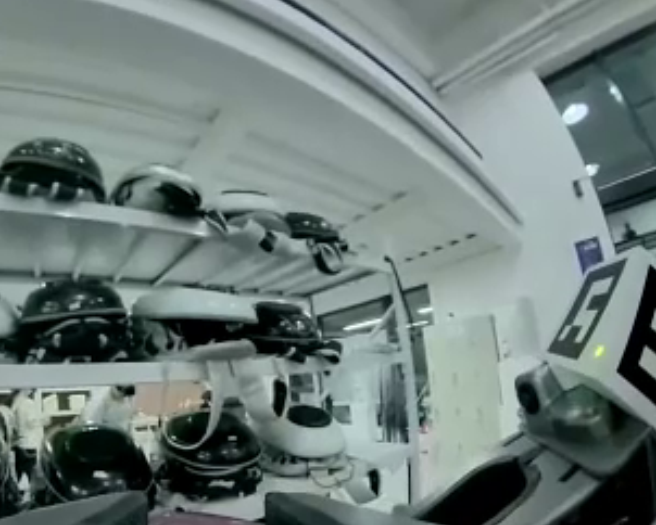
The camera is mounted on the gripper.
Measured point to point, the surface at (137,107) and the surface at (22,107) are 2.1 ft apart.
Comparing the surface at (211,313) and the surface at (511,306), the more distant object is the surface at (511,306).
Of the surface at (22,107) and the surface at (457,380), the more remote from the camera is the surface at (457,380).
Looking at the surface at (68,365) and the surface at (137,107), the camera sits closer to the surface at (68,365).
The direct distance between the surface at (511,306) and the surface at (457,380) works out to 3.6 ft.
Looking through the camera, the surface at (131,94) is about 4.9 ft away.
